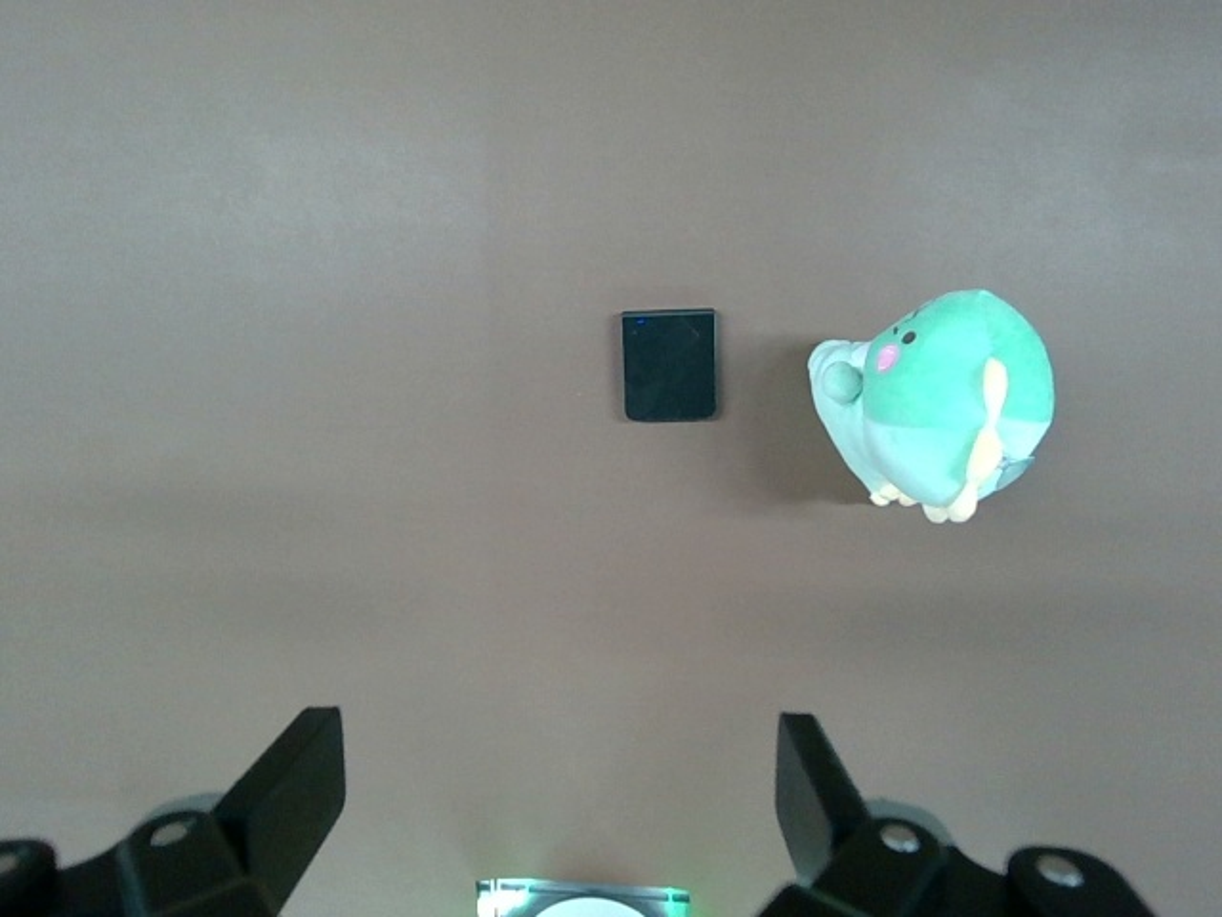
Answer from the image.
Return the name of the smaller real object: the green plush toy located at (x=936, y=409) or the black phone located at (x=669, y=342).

the black phone

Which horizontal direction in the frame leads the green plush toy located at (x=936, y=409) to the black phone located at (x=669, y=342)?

left

